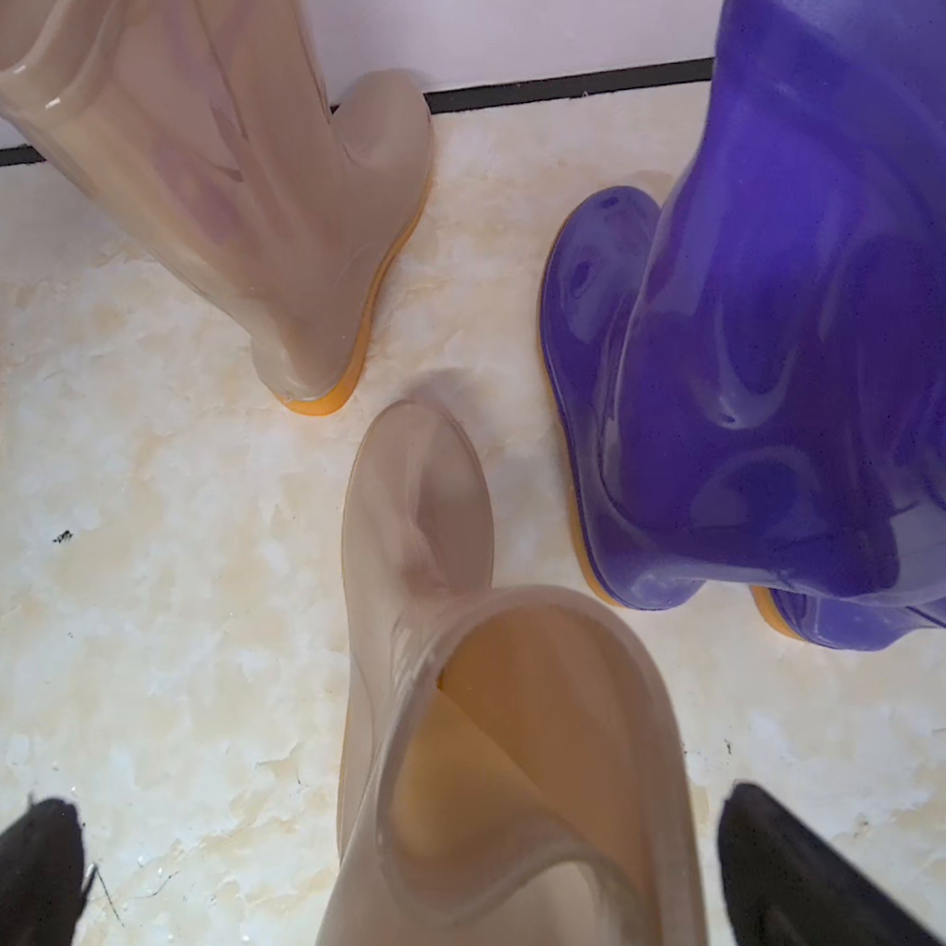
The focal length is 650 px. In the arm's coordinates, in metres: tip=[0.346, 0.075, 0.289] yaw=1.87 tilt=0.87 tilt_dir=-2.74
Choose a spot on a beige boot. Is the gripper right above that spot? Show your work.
Beige boot: at (123, 23)
Spot straight below the gripper: (467, 775)
Gap right in the image ≈ -0.086 m
Gap up in the image ≈ 0.194 m
Image right, in the arm's axes = (cos(yaw), sin(yaw)) = (cos(1.87), sin(1.87)) = (-0.295, 0.956)
Image up, in the arm's axes = (-sin(yaw), cos(yaw)) = (-0.956, -0.295)
Move = gap right × image right + gap up × image up = -0.086 × (-0.295, 0.956) + 0.194 × (-0.956, -0.295) = (-0.160, -0.139) m
New position = tip + move = (0.346, 0.075) + (-0.160, -0.139) = (0.186, -0.064) m
Distance to move = √((-0.160)² + (-0.139)²) = 0.212 m
Lined up (within 0.02 m)? 0.212 ≥ 0.02, so no
